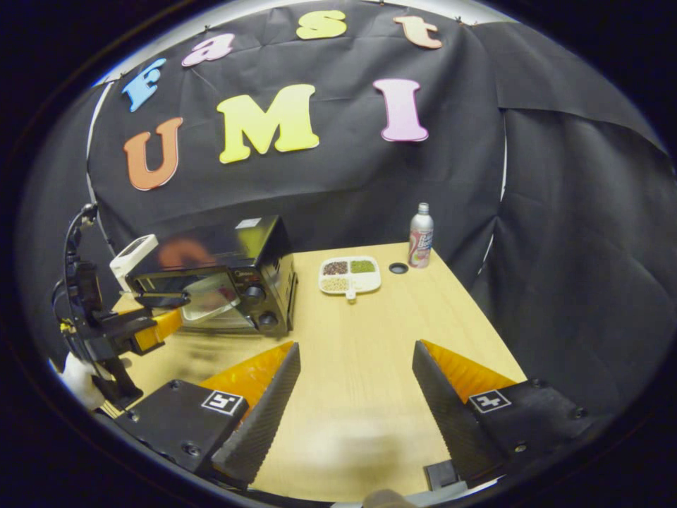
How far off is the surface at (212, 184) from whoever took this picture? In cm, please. Depth: 69.1 cm.
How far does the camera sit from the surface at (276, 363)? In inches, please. Looks like 4.7 in.
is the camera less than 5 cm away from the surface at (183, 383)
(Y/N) N
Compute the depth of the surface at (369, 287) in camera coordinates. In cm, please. Approximately 52.1 cm.
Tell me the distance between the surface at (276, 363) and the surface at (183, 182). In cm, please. 86.7 cm or so.
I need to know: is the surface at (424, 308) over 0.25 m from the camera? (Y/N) Y
